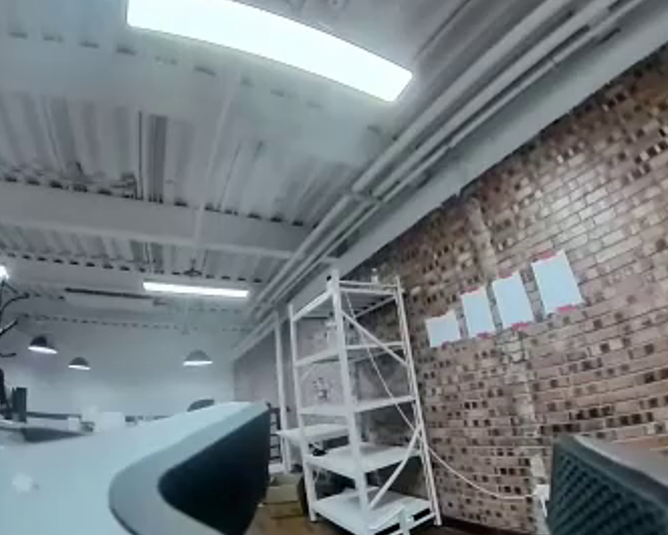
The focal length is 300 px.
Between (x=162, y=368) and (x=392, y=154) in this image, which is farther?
(x=162, y=368)

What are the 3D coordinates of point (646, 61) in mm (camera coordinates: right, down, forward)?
(1519, -1084, 849)

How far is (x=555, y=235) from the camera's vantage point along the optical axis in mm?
1339

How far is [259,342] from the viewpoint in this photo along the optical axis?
6.003 meters

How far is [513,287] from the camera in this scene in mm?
1554

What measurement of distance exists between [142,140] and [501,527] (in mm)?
3705

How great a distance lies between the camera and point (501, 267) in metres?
1.649

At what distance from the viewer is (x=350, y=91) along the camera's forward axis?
6.369 feet

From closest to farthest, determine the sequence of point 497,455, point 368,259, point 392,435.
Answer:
point 497,455
point 392,435
point 368,259

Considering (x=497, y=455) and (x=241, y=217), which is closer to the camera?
(x=497, y=455)

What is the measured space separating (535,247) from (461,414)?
1202mm

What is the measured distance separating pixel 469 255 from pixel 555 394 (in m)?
1.024

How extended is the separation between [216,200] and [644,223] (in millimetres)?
3358

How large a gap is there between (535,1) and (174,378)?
6586 millimetres

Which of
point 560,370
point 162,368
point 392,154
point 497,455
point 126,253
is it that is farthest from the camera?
point 162,368

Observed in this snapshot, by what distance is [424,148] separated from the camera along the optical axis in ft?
6.111

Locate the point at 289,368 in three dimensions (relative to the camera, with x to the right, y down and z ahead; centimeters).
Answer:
(-75.6, 164.2, 493.7)

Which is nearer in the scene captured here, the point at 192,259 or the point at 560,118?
the point at 560,118

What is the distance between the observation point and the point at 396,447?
2.290m

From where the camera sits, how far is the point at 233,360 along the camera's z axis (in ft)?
18.680

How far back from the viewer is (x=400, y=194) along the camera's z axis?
2660mm

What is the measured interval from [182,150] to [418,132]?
185.9 centimetres

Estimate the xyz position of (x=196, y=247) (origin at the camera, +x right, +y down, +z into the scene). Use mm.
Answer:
(-1388, -199, 3056)
